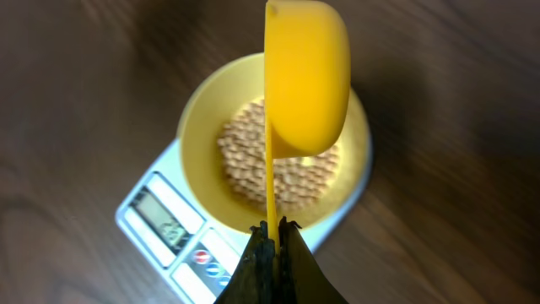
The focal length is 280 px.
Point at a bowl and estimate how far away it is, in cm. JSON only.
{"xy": [233, 87], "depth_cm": 20.0}
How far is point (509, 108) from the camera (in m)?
0.231
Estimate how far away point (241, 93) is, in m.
0.207
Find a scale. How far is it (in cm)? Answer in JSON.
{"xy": [191, 248], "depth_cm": 22.6}
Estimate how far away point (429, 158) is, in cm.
23.1
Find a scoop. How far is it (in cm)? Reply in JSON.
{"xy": [306, 41], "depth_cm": 9.7}
